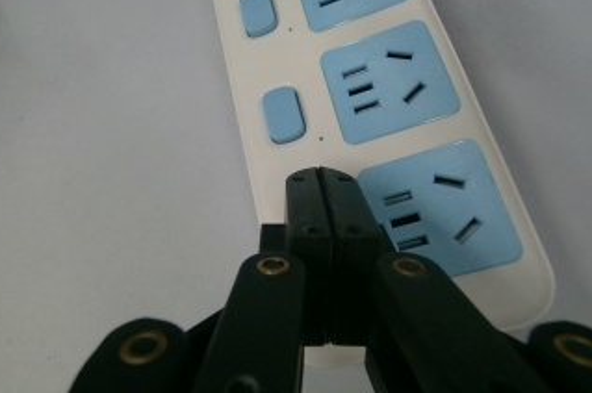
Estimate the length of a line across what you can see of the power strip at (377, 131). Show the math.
Real span ≈ 7.0 cm
Endpoints: (252, 188), (472, 89)
Apparent span = √((472 - 252)² + (188 - 89)²) = 241 px
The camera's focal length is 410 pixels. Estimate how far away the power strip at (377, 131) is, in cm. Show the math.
Distance from the camera = focal length · real span / apparent span = 410 · 7.0 / 241 = 11.9 cm
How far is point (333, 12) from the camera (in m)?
0.134
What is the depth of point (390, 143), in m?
0.116
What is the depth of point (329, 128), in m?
0.123
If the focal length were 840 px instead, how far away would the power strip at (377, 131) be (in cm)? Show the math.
Distance from the camera = focal length · real span / apparent span = 840 · 7.0 / 241 = 24.4 cm
